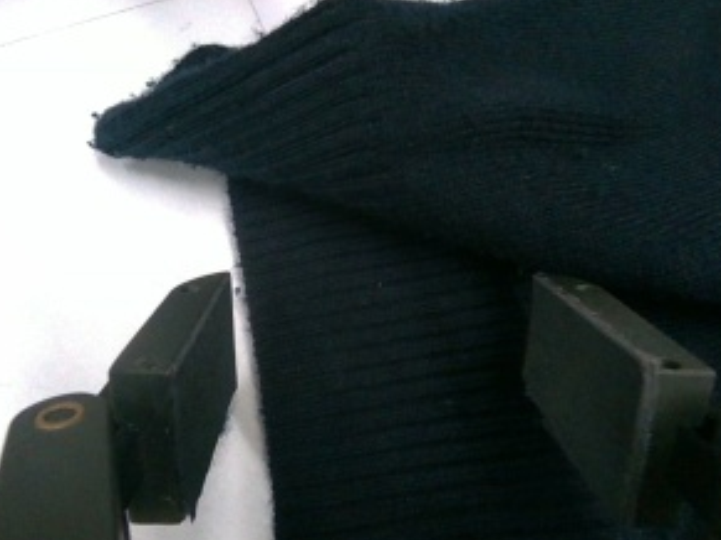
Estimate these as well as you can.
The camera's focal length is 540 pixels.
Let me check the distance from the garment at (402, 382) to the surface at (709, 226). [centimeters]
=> 8.1 centimeters
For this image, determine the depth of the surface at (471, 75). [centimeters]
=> 13.1 centimeters
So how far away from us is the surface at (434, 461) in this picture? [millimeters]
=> 89 millimeters
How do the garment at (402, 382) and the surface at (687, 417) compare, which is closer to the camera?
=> The surface at (687, 417)
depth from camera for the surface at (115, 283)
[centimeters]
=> 11.8 centimeters
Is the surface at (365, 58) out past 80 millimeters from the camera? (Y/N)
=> Y
